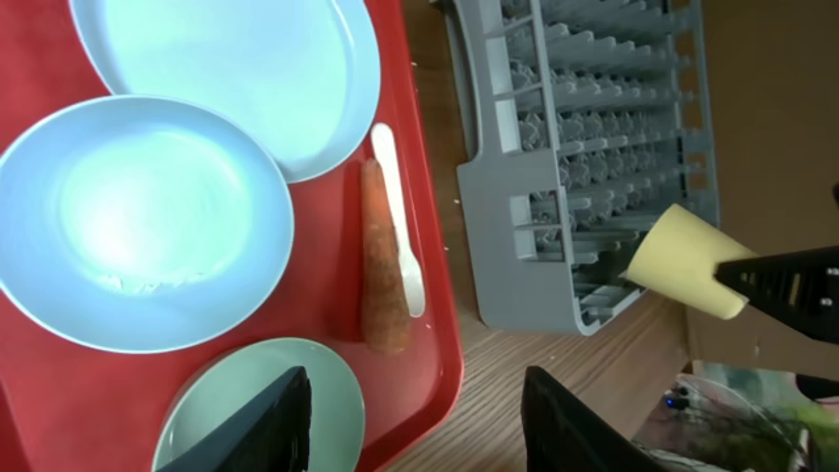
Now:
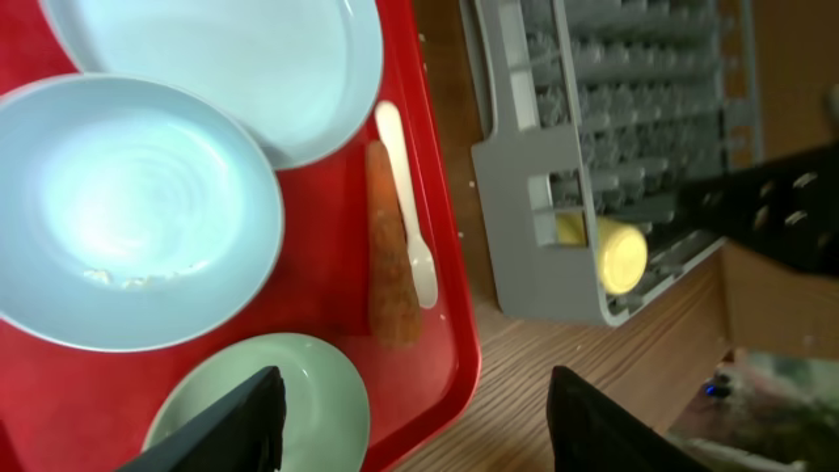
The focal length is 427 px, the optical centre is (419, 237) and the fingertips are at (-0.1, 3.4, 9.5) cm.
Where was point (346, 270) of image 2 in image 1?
[342, 280]
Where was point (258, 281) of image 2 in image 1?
[270, 288]
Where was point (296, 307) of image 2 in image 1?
[295, 314]
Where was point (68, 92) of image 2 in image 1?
[96, 111]
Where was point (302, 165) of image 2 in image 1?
[303, 180]
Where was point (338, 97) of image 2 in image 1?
[338, 118]
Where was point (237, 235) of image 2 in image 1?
[247, 245]
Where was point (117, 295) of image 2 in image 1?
[129, 300]
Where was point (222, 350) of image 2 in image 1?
[231, 354]
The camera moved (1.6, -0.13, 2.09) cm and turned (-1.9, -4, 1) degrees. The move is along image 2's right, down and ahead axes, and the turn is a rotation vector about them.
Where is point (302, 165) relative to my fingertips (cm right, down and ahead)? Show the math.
Same point in image 1: (303, 180)
Lens distortion: small
Corrected for the turn = (303, 180) rotated by (1.9, 4, -1) degrees = (333, 168)
Disparity in x = 333 - 302 = 31 px
Pixels from centre = 333 - 419 = -86 px
Depth = (focal length · move right - pixels from centre · move ahead) / disparity = (427 · 1.6 - (-86) · 2.09) / 31 = (683.2 - (-179.74)) / 31 = 862.94 / 31 = 27.8 cm
Right of the camera = (x - centre x) · depth / focal length = (302 - 419) · 27.8 / 427 = -7.6 cm
Down from the camera = (y - centre y) · depth / focal length = (165 - 237) · 27.8 / 427 = -4.7 cm
From the fingertips = (right, down, depth) - fingertips = (-7.6, -4.7, 27.8) - (-0.1, 3.4, 9.5) = (-7.5, -8.1, 18.3) cm
If I closed now, would that point be between the fingertips? no
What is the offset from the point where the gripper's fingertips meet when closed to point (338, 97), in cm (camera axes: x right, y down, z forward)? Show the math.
Same point in image 1: (338, 118)
Lens distortion: small
Corrected for the turn = (338, 118) rotated by (1.9, 4, -1) degrees = (366, 105)
Disparity in x = 366 - 338 = 28 px
Pixels from centre = 366 - 419 = -53 px
Depth = (focal length · move right - pixels from centre · move ahead) / disparity = (427 · 1.6 - (-53) · 2.09) / 28 = (683.2 - (-110.77)) / 28 = 793.97 / 28 = 28.4 cm
Right of the camera = (x - centre x) · depth / focal length = (338 - 419) · 28.4 / 427 = -5.4 cm
Down from the camera = (y - centre y) · depth / focal length = (97 - 237) · 28.4 / 427 = -9.3 cm
From the fingertips = (right, down, depth) - fingertips = (-5.4, -9.3, 28.4) - (-0.1, 3.4, 9.5) = (-5.3, -12.7, 18.9) cm
If I closed now, would that point be between the fingertips? no
